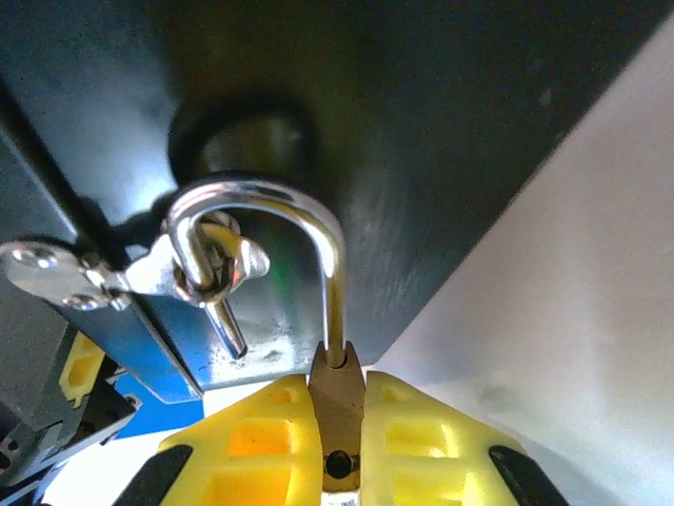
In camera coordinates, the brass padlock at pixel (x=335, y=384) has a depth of 9 cm.
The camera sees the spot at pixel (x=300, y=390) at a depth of 8 cm.
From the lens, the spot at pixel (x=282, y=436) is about 7 cm away.
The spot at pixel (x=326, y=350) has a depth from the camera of 9 cm.
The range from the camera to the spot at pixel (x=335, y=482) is 8 cm.
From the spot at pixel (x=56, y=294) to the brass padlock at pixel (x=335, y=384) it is 6 cm.
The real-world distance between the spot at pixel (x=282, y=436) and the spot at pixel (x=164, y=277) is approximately 4 cm.
